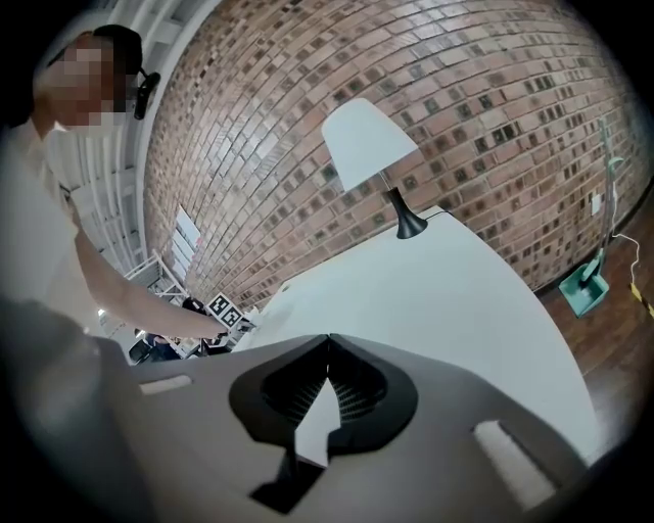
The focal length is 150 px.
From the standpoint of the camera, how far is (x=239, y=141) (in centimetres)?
52.5

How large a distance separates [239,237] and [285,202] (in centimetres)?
39.6

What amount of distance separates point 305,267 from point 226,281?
2.627 feet

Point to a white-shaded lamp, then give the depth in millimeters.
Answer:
(373, 154), 275 millimeters

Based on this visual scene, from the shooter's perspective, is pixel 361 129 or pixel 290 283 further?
pixel 290 283

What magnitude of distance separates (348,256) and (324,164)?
347 millimetres

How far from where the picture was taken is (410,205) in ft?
1.591

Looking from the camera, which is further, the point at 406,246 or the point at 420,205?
the point at 420,205

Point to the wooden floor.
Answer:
(613,342)

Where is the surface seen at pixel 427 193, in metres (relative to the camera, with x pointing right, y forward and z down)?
(0.339, 0.444, -0.223)

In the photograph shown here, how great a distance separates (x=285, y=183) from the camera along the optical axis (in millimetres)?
577

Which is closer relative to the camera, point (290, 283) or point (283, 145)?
point (283, 145)

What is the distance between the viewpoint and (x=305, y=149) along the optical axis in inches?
19.21

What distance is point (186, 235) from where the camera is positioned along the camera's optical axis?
100.5 cm

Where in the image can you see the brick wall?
(460,93)

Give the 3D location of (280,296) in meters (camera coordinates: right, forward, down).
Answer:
(-0.217, 0.688, 0.173)

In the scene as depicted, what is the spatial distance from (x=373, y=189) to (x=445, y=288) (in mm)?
412

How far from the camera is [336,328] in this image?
294 millimetres

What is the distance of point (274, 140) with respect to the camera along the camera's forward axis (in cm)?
49.5

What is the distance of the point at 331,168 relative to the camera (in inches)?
19.68
